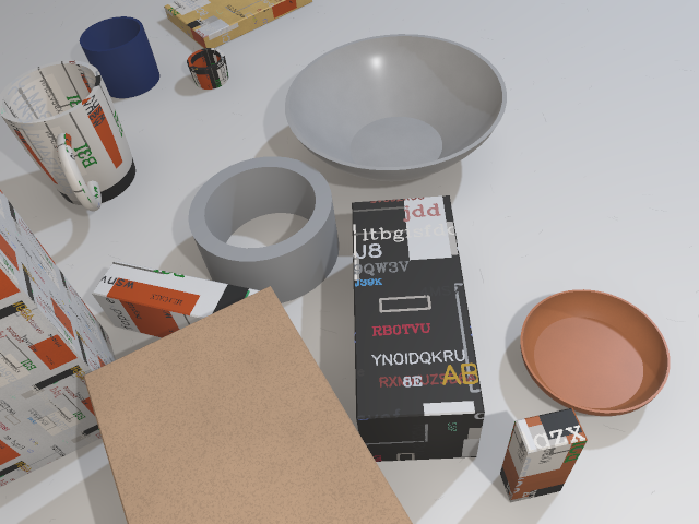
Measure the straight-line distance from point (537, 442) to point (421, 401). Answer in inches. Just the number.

2.3

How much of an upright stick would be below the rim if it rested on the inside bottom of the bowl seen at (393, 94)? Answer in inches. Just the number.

2.0

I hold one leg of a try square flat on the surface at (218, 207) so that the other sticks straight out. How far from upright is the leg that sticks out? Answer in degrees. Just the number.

90

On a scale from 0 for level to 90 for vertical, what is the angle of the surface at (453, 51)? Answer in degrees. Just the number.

65

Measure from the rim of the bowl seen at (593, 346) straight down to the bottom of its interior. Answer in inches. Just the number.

0.6

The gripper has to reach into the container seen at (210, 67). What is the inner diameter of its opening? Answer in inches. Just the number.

1.1

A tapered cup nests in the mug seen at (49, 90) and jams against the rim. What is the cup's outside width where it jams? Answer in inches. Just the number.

2.7

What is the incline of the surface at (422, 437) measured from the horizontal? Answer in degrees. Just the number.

90

